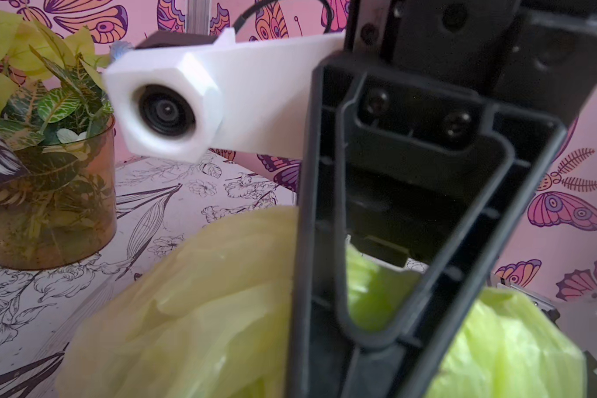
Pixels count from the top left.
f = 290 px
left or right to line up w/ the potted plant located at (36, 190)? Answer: Left
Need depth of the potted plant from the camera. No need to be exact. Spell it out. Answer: Three hundred twenty-six millimetres
